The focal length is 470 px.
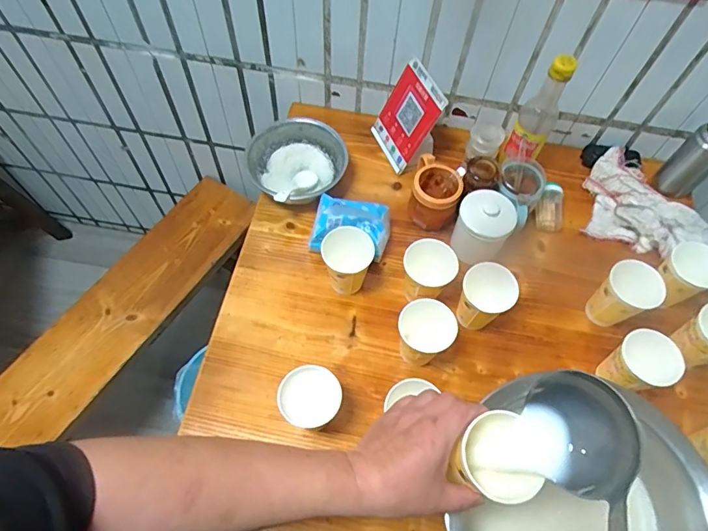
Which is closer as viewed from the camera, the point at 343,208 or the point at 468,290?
the point at 468,290

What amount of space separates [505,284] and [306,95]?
0.58m

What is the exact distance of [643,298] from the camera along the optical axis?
0.67 m

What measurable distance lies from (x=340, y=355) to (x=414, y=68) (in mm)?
502

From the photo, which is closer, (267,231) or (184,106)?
(267,231)

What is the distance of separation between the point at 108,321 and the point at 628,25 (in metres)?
1.13

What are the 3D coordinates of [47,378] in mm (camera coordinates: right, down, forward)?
(-642, 236, 980)

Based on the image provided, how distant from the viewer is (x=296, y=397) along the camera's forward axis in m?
0.59

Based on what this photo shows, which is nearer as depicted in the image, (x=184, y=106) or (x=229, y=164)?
(x=184, y=106)

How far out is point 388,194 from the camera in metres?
0.88

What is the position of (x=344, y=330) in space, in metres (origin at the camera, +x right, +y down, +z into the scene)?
(-0.015, 0.103, 0.744)

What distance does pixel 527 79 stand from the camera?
83.3cm

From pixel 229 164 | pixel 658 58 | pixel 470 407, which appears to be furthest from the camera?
pixel 229 164

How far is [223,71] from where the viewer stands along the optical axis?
0.97 m

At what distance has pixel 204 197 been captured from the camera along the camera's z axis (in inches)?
48.45

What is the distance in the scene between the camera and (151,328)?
1031 millimetres

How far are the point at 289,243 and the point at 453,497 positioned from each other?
0.52m

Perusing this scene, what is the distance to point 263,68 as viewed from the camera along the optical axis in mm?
922

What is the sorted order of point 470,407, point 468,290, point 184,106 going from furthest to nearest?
point 184,106, point 468,290, point 470,407

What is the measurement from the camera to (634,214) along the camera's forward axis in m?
0.82

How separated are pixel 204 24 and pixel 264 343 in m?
0.62

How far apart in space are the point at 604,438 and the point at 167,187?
1273 millimetres

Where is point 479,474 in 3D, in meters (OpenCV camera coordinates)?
(0.118, 0.196, 0.441)
